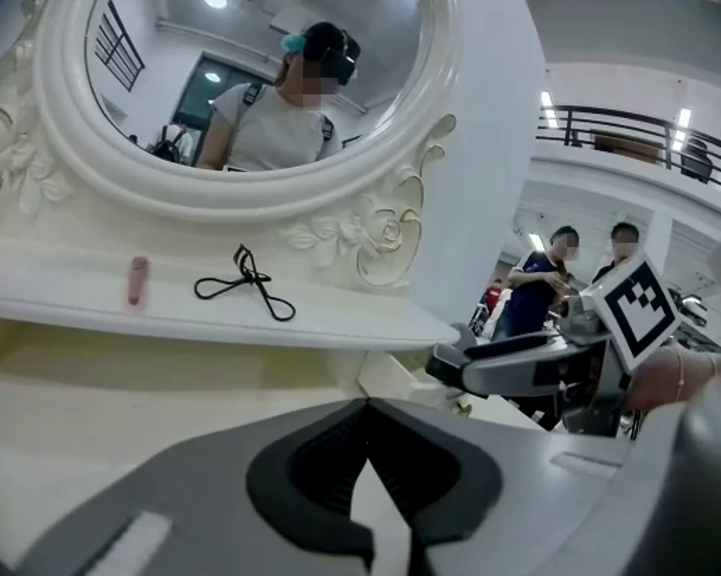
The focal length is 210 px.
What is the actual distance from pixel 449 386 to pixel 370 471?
0.104 meters

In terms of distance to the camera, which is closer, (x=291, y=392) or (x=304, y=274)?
(x=291, y=392)

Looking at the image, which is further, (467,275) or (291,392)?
(467,275)

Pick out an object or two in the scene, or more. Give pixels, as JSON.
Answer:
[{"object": "oval mirror", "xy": [249, 57]}]

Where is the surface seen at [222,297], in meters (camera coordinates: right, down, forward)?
(-0.111, 0.007, 0.152)

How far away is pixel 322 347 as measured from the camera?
6.38 inches

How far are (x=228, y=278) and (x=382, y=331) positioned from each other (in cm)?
16.1

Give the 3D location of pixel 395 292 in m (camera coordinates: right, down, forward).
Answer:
(0.061, 0.007, 0.366)

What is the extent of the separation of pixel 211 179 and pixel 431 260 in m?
0.405

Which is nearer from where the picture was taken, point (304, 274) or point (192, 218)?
point (192, 218)

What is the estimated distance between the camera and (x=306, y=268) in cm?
26.4

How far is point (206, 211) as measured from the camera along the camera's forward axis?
0.169 metres

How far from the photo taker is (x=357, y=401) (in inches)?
3.85

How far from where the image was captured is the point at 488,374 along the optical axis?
14.2 cm

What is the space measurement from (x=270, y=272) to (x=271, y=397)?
0.140 metres

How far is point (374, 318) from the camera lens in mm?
241

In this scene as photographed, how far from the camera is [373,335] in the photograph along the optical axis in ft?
0.646

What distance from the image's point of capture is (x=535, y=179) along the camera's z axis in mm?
1967
